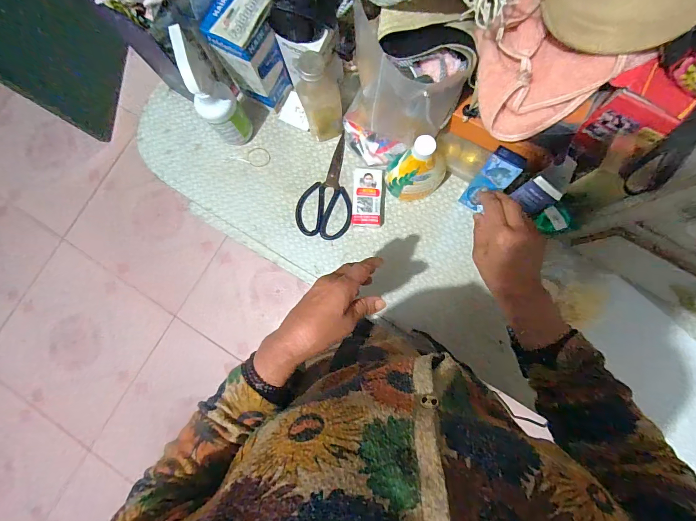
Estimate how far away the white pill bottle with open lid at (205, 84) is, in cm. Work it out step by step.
Edges: (168, 28), (252, 136)
Physical size: about 22.2 cm
Size in the image = sqrt((252 - 168)^2 + (136 - 28)^2) = 137 px
Focal length: about 330 px
Distance from the camera = focal length * physical size / size in the image = 330 * 22.2 / 137 = 53.5 cm
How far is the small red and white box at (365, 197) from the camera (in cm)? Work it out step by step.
Edges: (369, 168), (367, 226)
Physical size: about 10.4 cm
Size in the image = sqrt((369 - 367)^2 + (226 - 168)^2) = 58 px
Distance from the camera = focal length * physical size / size in the image = 330 * 10.4 / 58 = 59.2 cm
